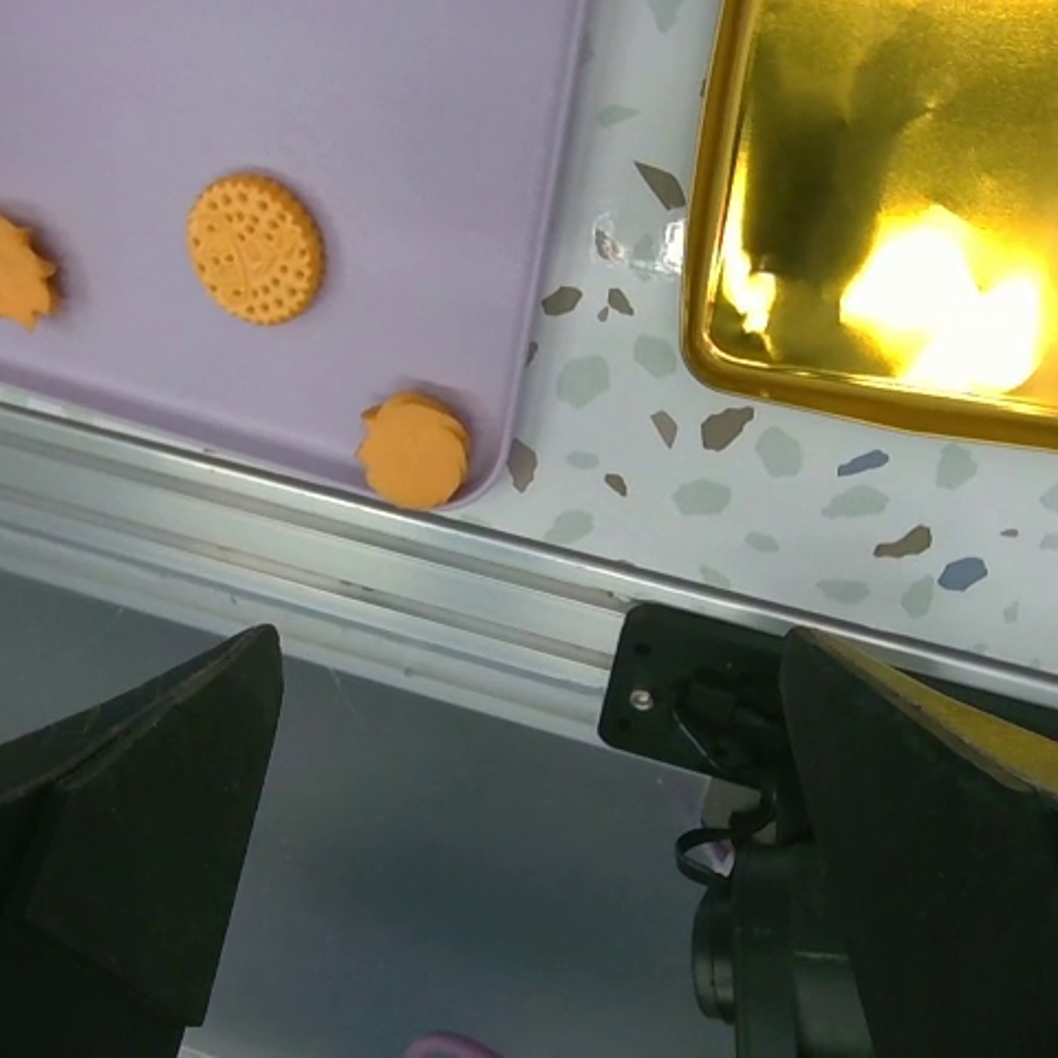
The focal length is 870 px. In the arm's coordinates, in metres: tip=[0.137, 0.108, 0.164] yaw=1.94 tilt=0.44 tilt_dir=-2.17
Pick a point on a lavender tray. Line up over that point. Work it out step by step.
Lavender tray: pixel (82, 115)
Where the gripper would land: (662, 365)
Offset right in the image ≈ -0.199 m
Offset up in the image ≈ 0.073 m
Image right, in the arm's axes = (cos(yaw), sin(yaw)) = (cos(1.94), sin(1.94)) = (-0.361, 0.933)
Image up, in the arm's axes = (-sin(yaw), cos(yaw)) = (-0.933, -0.361)
Move = offset right * image right + offset up * image up = -0.199 * (-0.361, 0.933) + 0.073 * (-0.933, -0.361) = (0.004, -0.212) m
Goal = tip + move = (0.137, 0.108) + (0.004, -0.212) = (0.141, -0.104) m
Length of the move = sqrt(0.004^2 + (-0.212)^2) = 0.212 m
Lined up before moving (within 0.02 m)? 0.212 >= 0.02, so no
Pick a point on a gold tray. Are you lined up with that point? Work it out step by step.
Gold tray: pixel (957, 230)
Where the gripper would land: (662, 365)
Offset right in the image ≈ 0.079 m
Offset up in the image ≈ 0.047 m
Image right, in the arm's axes = (cos(yaw), sin(yaw)) = (cos(1.94), sin(1.94)) = (-0.361, 0.933)
Image up, in the arm's axes = (-sin(yaw), cos(yaw)) = (-0.933, -0.361)
Move = offset right * image right + offset up * image up = 0.079 * (-0.361, 0.933) + 0.047 * (-0.933, -0.361) = (-0.072, 0.057) m
Goal = tip + move = (0.137, 0.108) + (-0.072, 0.057) = (0.065, 0.165) m
Length of the move = sqrt((-0.072)^2 + 0.057^2) = 0.092 m
Lined up (within 0.02 m)? 0.092 >= 0.02, so no
